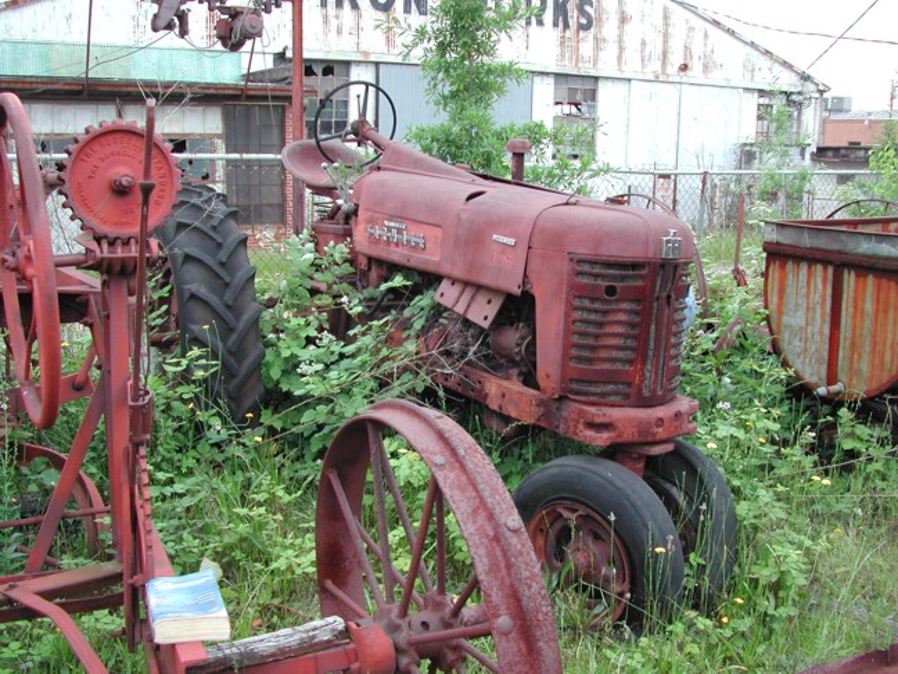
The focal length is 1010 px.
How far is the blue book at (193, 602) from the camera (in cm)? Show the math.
Edge pixels: (147, 606), (225, 606)
Real size ≈ 17.0 cm
Size in the image = 225 - 147 = 78 px
Depth = focal length * real size / size in the image = 1010 * 17.0 / 78 = 220.1 cm
